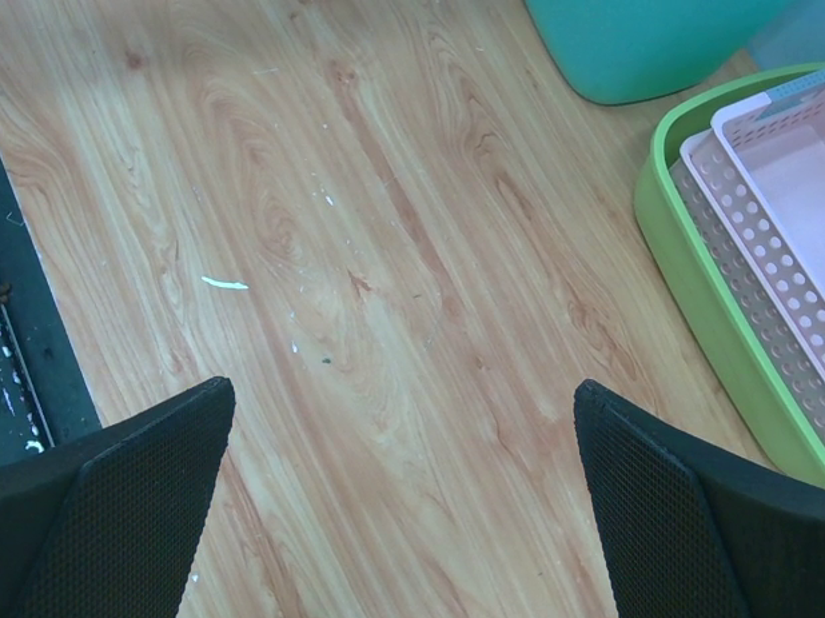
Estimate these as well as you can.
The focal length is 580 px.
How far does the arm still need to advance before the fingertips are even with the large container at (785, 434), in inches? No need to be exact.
About 5 inches
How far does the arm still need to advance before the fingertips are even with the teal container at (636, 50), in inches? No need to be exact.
About 16 inches
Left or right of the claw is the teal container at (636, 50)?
Right
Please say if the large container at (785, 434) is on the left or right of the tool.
Right
